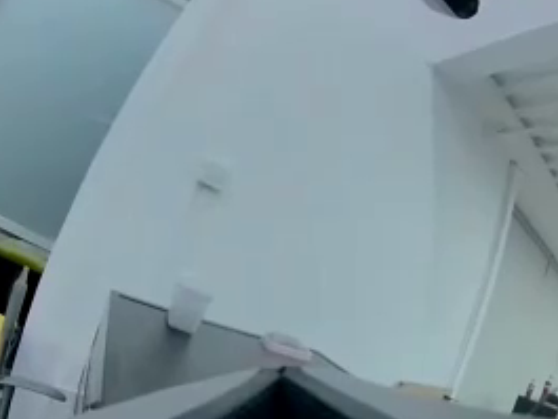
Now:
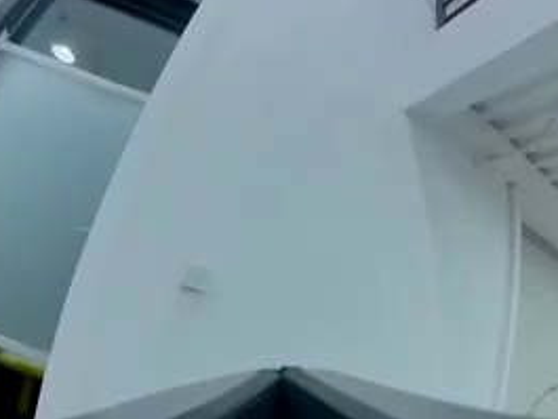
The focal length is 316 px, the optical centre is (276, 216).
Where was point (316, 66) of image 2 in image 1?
[356, 3]
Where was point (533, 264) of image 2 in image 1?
[516, 246]
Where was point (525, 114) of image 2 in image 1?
[540, 97]
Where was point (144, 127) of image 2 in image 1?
[178, 32]
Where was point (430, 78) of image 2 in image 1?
[461, 41]
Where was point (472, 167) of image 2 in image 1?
[481, 136]
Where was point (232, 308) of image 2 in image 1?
[243, 213]
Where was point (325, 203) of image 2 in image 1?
[343, 133]
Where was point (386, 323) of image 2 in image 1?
[378, 259]
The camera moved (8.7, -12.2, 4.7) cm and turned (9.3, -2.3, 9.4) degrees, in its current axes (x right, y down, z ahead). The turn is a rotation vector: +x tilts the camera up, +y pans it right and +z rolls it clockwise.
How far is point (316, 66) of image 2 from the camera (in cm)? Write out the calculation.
Same point in image 1: (356, 3)
Lens distortion: too large to triangulate
Estimated depth: about 132.3 cm
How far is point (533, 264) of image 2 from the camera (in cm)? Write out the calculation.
Same point in image 1: (516, 246)
Lens distortion: too large to triangulate
Estimated depth: about 218.4 cm
